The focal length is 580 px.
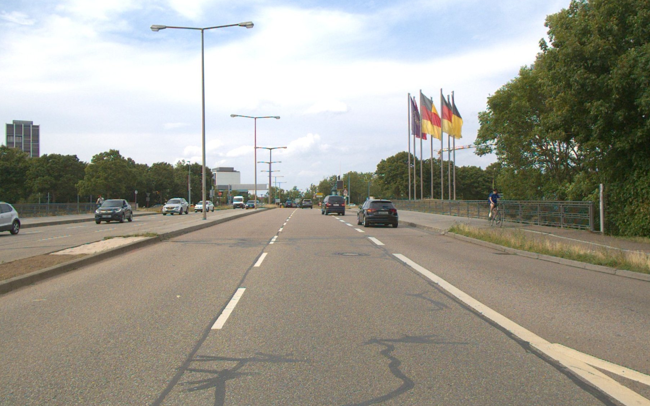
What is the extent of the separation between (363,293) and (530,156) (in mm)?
21444

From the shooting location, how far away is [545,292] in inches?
386

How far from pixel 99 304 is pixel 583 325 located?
642cm

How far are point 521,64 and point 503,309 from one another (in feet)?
63.7

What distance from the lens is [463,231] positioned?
22.5 metres

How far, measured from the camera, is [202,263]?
1304 cm

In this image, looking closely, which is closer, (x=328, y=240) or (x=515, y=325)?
(x=515, y=325)

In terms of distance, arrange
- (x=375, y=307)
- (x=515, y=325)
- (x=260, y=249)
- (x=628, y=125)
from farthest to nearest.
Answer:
(x=628, y=125), (x=260, y=249), (x=375, y=307), (x=515, y=325)

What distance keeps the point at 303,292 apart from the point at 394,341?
129 inches

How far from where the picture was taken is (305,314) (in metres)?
7.71

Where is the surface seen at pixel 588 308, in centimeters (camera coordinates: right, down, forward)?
(382, 145, 847)

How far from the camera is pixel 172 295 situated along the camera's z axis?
889 cm

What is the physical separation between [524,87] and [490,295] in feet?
62.2

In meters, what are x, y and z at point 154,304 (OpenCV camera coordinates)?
(-2.40, 1.36, 8.21)

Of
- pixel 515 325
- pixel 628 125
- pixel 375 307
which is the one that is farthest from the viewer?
pixel 628 125

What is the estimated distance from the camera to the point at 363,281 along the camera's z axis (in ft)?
34.8

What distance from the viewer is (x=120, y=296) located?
348 inches

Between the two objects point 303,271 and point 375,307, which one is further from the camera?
point 303,271

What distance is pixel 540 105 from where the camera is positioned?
25587mm

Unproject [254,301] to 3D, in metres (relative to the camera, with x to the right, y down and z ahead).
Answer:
(-1.04, 1.38, 8.58)

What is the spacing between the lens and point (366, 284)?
10296 millimetres

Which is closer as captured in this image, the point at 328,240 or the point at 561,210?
the point at 328,240

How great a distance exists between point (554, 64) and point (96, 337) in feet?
59.9
